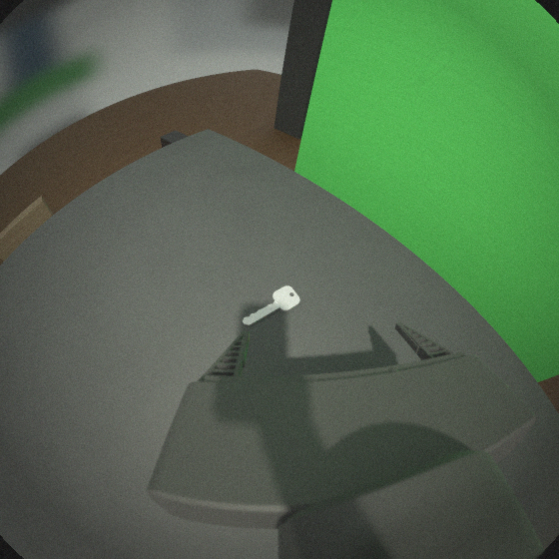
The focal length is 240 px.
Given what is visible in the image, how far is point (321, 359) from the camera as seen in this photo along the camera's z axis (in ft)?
0.581

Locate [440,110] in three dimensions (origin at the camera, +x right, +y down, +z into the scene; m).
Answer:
(0.337, -0.353, 0.320)

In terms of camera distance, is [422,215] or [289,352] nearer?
[289,352]

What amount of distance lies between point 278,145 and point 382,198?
1.609 m

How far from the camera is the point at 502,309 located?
0.463m

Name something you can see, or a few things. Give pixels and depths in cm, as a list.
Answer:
- key (279,302): 19.5 cm

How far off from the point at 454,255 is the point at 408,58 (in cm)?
49.8

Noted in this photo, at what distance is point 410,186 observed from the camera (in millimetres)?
493

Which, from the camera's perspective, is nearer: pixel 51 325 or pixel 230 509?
pixel 230 509

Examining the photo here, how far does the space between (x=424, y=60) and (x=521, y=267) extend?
0.527 m

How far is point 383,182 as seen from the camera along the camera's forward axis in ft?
1.772

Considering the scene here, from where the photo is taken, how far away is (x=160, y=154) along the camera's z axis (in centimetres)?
29.7

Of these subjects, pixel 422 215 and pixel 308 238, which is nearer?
pixel 308 238

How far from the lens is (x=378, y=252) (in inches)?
9.63

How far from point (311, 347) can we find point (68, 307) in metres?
0.233

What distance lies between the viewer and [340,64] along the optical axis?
15.01 inches

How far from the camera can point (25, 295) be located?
155mm

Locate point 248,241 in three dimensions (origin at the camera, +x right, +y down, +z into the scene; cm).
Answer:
(-3.1, -3.8, 22.8)
